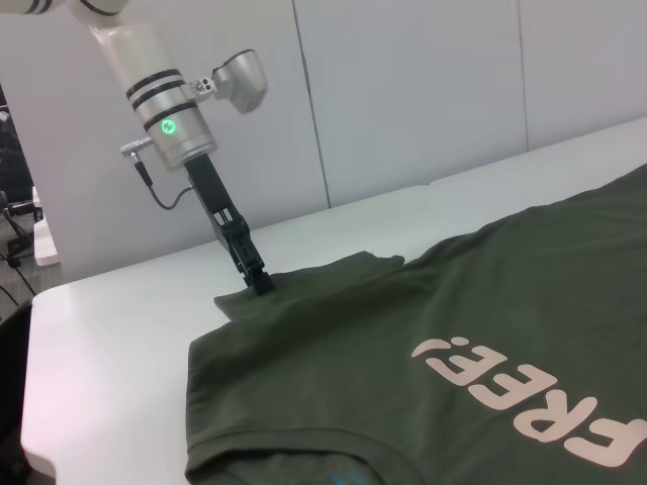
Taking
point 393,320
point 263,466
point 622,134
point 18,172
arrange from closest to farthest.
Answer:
1. point 263,466
2. point 393,320
3. point 622,134
4. point 18,172

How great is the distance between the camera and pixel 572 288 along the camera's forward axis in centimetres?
52.7

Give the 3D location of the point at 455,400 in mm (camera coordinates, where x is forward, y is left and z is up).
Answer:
(403, -82, -102)

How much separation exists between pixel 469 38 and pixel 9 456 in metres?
0.868

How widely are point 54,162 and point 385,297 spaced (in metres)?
0.514

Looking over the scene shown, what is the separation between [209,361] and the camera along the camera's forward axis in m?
0.477

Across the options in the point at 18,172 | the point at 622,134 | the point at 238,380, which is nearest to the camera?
the point at 238,380

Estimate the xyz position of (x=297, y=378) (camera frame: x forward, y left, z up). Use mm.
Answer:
(461, 24, -100)

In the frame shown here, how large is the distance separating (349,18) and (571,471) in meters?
0.740

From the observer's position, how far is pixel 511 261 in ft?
1.984

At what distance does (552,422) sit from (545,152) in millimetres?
751

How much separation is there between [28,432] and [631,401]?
439 mm

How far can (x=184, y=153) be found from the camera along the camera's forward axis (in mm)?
574

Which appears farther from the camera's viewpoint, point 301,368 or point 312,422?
point 301,368

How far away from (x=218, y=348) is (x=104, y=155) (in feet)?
1.478

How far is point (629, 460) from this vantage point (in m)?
0.324

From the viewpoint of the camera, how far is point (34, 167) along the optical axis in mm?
811

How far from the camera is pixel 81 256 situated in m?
0.854

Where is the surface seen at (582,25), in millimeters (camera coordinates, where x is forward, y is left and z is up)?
(1050, -429, 372)

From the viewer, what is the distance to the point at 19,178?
81.72 inches

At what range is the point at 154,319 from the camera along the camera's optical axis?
2.142ft

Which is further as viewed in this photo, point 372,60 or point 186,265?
point 372,60

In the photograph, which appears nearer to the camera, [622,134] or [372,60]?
[372,60]
